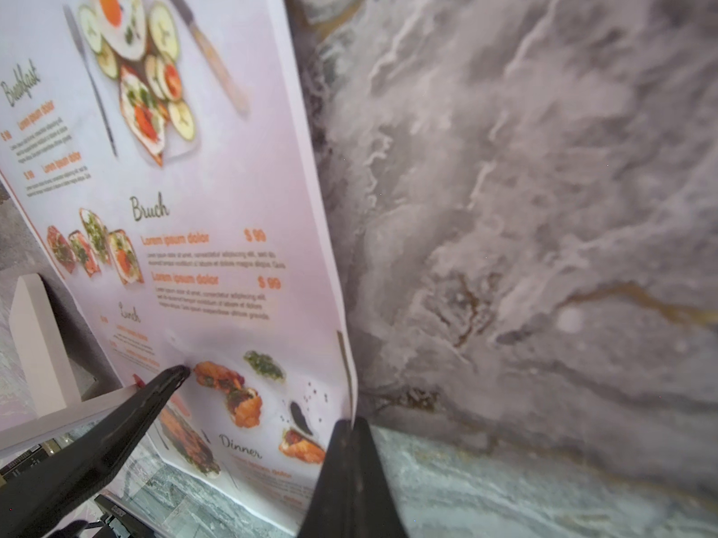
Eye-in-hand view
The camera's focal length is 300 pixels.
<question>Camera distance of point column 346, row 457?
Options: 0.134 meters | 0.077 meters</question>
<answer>0.077 meters</answer>
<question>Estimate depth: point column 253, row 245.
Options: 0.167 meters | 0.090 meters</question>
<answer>0.090 meters</answer>
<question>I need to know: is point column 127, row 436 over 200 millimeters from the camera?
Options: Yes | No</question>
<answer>No</answer>
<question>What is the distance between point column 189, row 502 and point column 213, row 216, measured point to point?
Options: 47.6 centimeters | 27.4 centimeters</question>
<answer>27.4 centimeters</answer>
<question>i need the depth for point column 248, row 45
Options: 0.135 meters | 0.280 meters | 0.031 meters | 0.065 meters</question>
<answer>0.065 meters</answer>
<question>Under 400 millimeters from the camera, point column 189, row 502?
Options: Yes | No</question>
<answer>Yes</answer>
